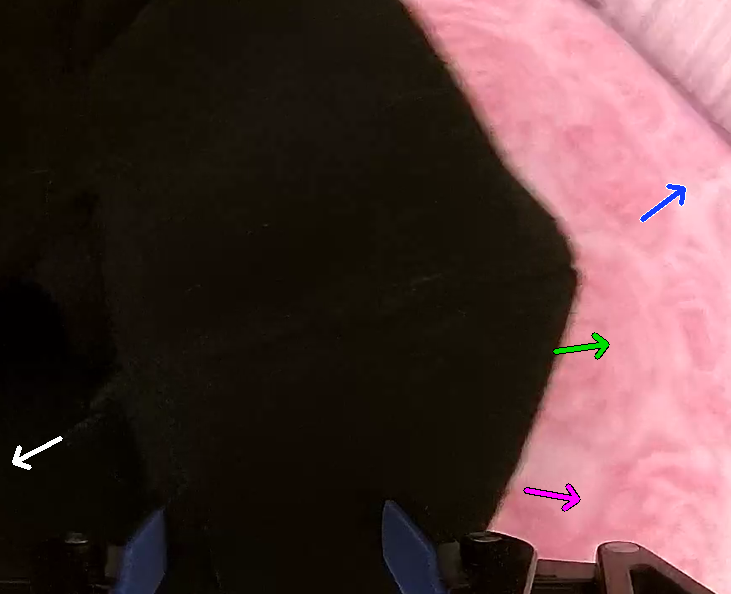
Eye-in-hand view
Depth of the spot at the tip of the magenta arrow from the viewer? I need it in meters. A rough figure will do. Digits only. 0.24
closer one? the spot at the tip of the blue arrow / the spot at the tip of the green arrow spot at the tip of the green arrow
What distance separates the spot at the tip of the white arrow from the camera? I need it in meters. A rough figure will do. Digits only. 0.16
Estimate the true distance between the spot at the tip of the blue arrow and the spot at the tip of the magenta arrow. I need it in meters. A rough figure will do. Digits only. 0.29
